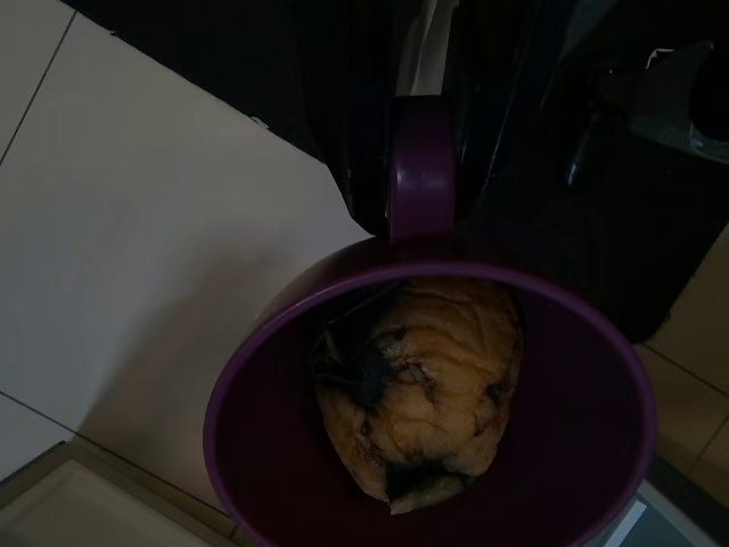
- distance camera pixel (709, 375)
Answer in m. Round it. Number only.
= 0.75
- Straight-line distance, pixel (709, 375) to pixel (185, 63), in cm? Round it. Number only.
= 96
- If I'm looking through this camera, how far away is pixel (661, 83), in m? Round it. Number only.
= 0.46
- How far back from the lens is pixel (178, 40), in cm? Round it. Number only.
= 63
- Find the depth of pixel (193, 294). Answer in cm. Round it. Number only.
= 69
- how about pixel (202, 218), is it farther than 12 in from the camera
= yes
